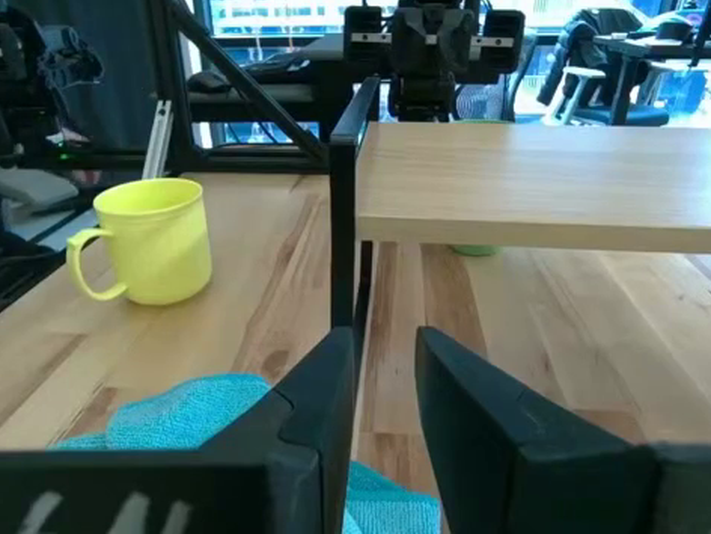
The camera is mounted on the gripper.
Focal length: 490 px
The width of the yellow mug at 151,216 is 4 inches.
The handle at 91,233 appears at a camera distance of 14 inches.
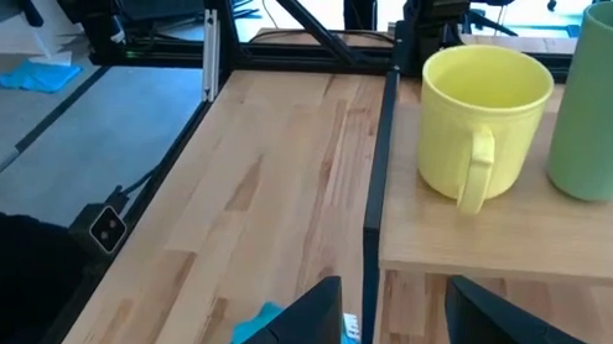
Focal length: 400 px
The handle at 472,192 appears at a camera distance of 10 inches.
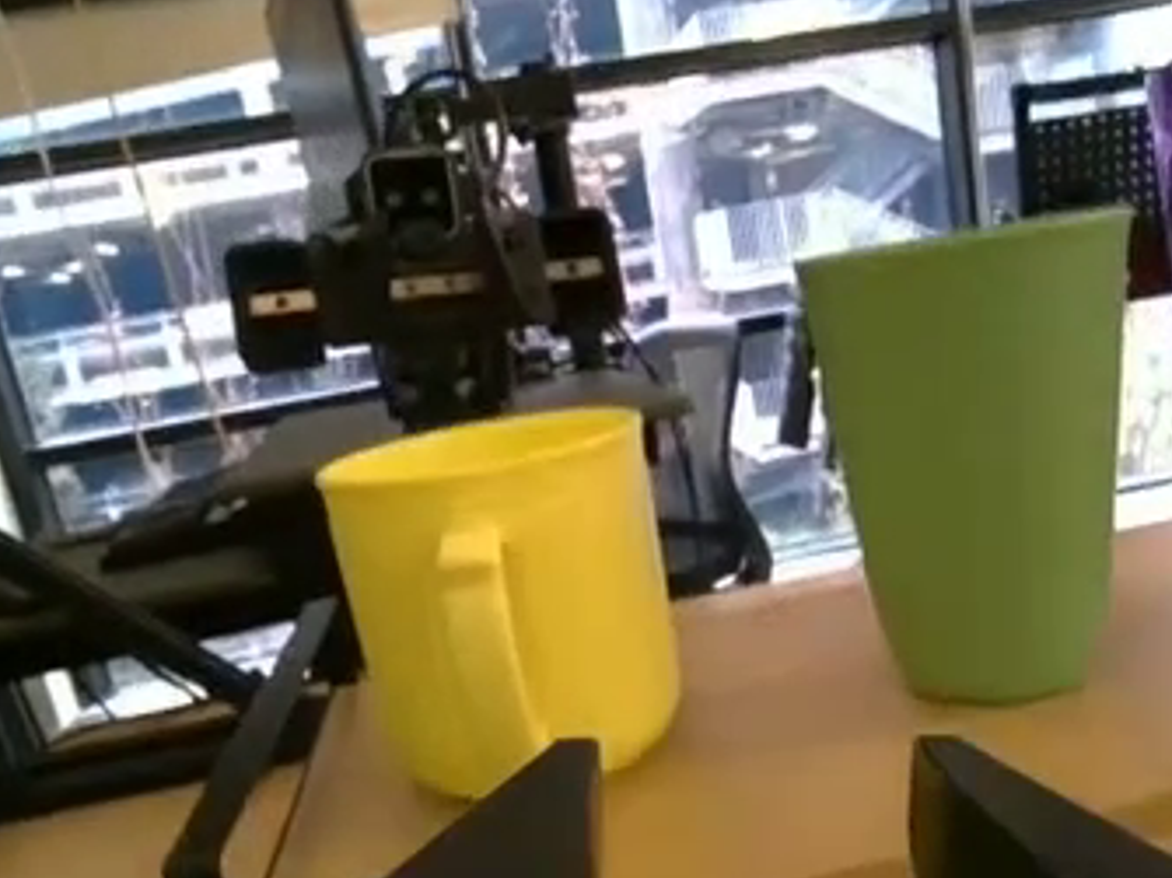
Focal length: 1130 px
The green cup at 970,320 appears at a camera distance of 11 inches.
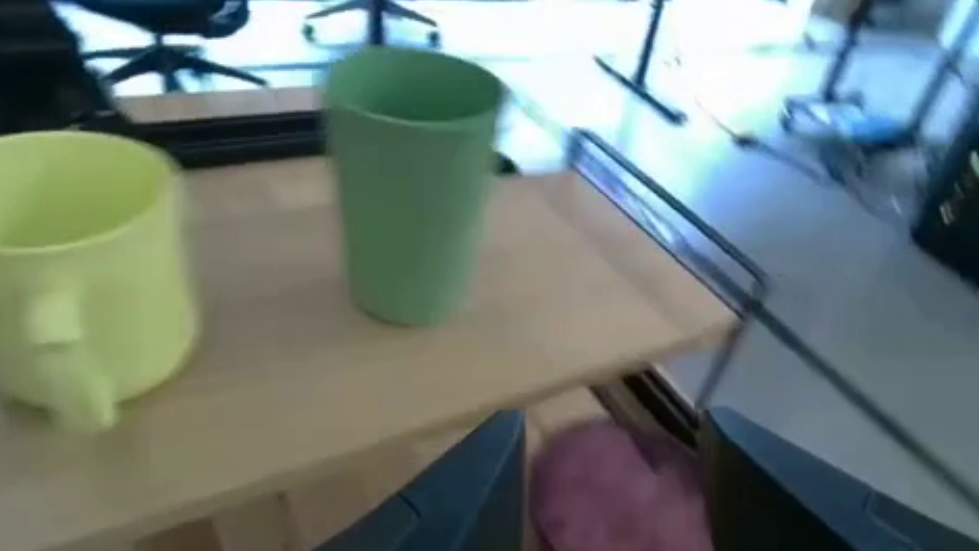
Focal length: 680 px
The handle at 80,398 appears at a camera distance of 9 inches.
